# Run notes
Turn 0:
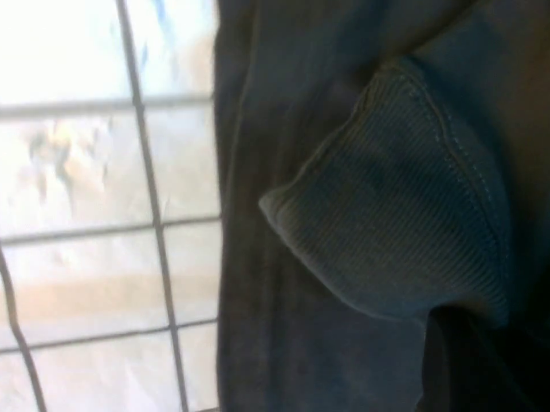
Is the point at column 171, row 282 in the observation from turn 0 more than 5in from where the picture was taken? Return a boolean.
true
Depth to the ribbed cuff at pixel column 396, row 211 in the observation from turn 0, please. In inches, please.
5in
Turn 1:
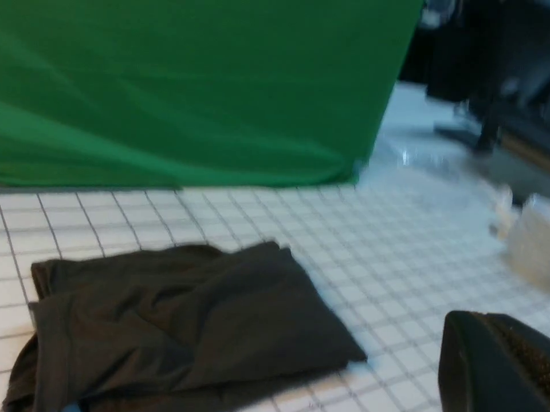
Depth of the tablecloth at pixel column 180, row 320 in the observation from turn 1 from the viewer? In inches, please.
20in
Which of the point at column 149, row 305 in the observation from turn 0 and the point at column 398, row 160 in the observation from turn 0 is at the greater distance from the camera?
the point at column 149, row 305 in the observation from turn 0
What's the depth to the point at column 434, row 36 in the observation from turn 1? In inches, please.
89in
